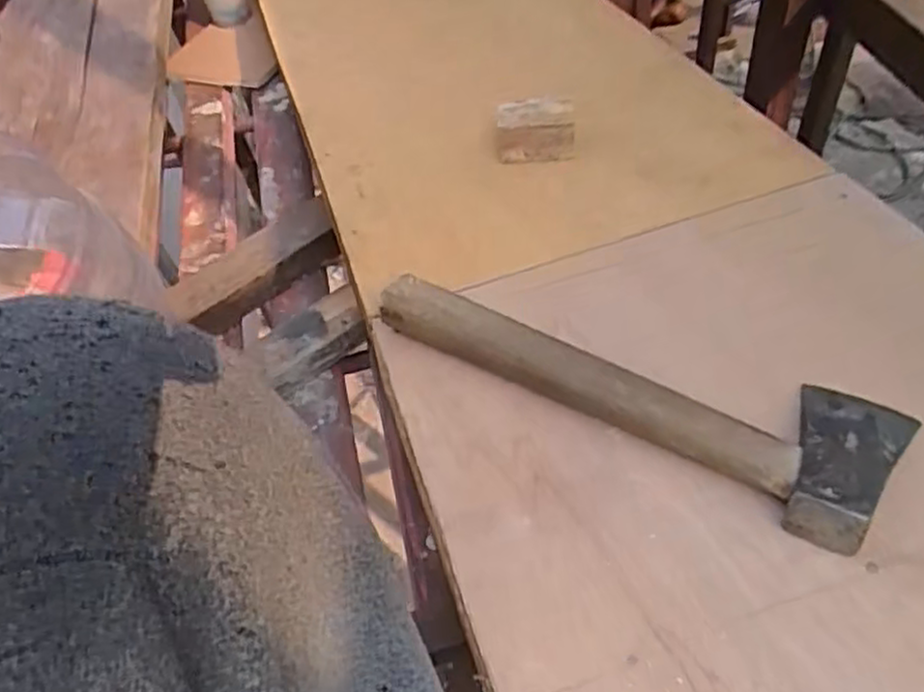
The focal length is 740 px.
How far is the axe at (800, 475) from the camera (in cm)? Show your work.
Opposite edges: (397, 278), (883, 493)
Actual span ≈ 34.3 cm
Span in pixels = √((883 - 397)² + (493 - 278)²) = 531 px
Depth = focal length · actual span / span in pixels = 740 · 34.3 / 531 = 47.8 cm
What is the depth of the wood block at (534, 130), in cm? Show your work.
Opposite edges: (495, 130), (574, 130)
Actual span ≈ 7.3 cm
Span in pixels = 574 - 495 = 79 px
Depth = focal length · actual span / span in pixels = 740 · 7.3 / 79 = 68.4 cm
